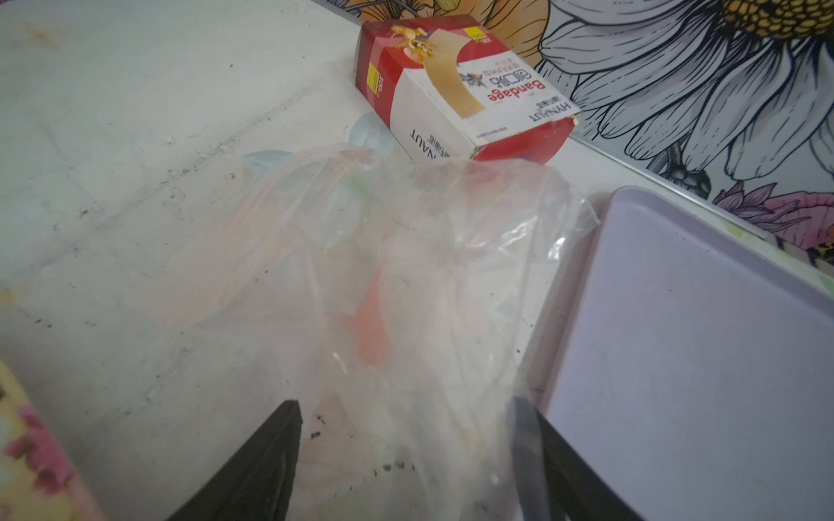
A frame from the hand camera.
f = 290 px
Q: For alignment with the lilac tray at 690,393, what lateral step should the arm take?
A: 0.151 m to the right
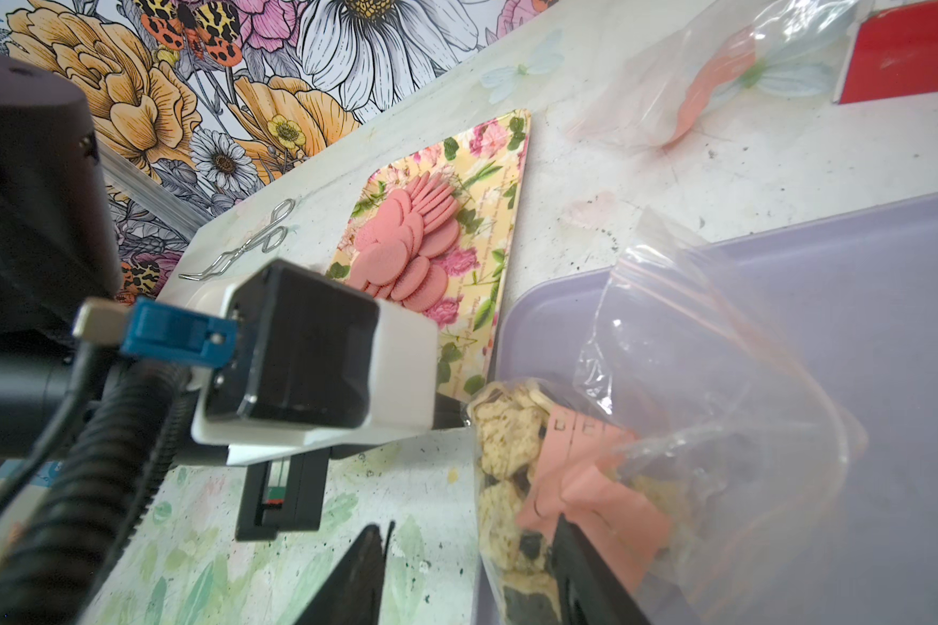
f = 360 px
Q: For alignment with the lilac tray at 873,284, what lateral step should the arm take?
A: 0.177 m to the right
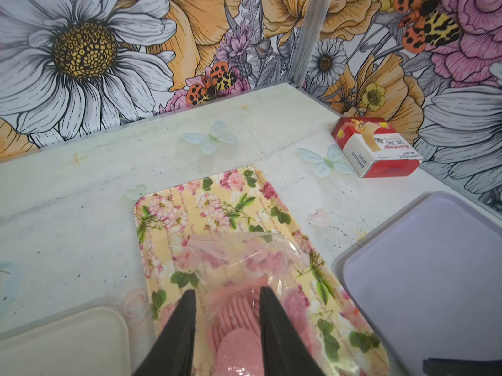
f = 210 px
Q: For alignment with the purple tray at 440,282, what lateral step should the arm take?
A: 0.286 m to the right
